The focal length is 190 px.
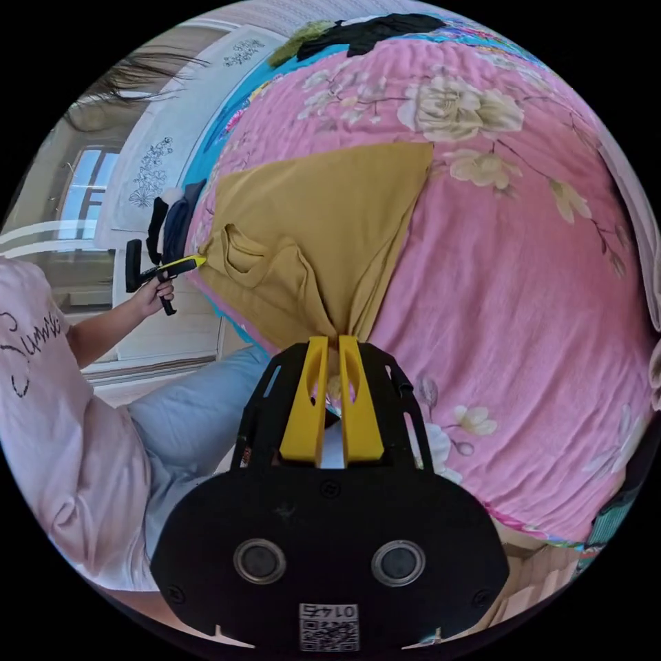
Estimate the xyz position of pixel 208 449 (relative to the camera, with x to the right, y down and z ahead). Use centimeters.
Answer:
(-22.2, 20.1, 27.2)

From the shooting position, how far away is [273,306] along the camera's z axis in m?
0.24

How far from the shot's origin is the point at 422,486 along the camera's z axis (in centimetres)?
4.2

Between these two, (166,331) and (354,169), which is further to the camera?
(166,331)

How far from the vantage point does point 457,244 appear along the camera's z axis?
0.12m

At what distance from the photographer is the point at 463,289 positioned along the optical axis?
0.12 metres

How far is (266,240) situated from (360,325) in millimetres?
179

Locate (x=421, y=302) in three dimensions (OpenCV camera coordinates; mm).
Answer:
(73, -29, 146)

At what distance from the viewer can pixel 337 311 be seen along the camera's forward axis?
0.18 meters

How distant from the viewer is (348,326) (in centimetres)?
17.1

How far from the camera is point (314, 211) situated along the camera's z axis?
7.31 inches

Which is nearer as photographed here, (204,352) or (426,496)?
(426,496)

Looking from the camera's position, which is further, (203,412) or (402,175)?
(203,412)

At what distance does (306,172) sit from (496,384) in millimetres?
292

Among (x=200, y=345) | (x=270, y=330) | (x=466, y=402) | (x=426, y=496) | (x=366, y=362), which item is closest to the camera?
(x=426, y=496)

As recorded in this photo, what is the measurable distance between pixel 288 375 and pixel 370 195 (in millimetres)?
174

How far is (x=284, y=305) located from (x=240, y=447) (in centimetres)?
18.7

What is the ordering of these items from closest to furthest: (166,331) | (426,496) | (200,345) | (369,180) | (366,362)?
(426,496) < (366,362) < (369,180) < (166,331) < (200,345)

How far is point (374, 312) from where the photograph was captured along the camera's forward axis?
0.16m

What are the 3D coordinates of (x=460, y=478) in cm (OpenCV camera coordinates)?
(12.8, 13.9, 13.4)

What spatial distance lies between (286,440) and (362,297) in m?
0.13

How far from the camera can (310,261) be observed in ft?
0.64

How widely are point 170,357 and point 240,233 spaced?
57.16 inches
